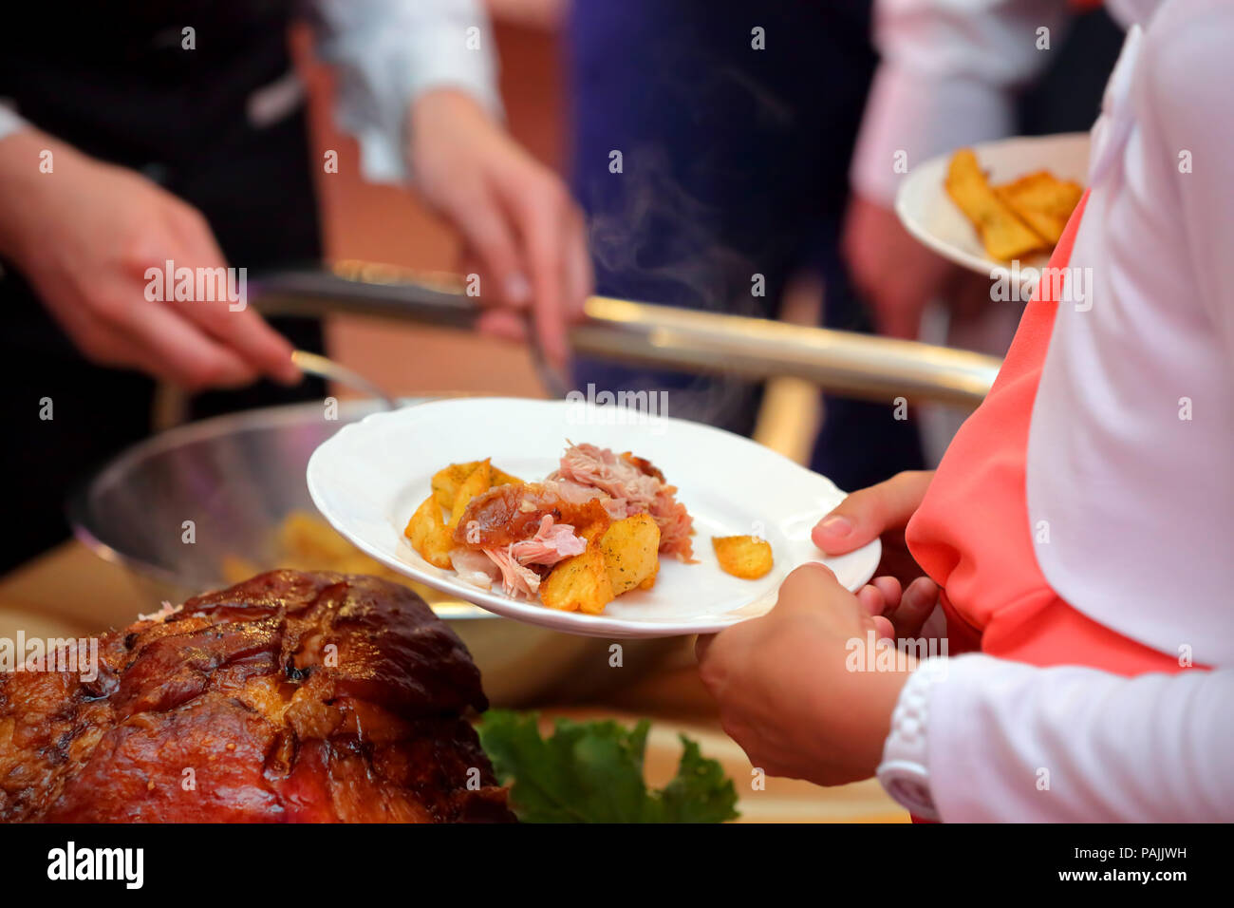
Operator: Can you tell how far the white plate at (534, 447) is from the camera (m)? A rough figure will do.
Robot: Around 0.77 metres.
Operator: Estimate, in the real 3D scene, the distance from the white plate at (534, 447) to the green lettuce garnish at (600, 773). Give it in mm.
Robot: Around 151 millimetres.
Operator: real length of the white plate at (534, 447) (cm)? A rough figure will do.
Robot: Around 25 centimetres.
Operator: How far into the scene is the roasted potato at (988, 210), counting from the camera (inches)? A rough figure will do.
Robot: Around 33 inches.
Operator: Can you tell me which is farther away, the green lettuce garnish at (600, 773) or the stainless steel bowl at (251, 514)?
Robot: The stainless steel bowl.
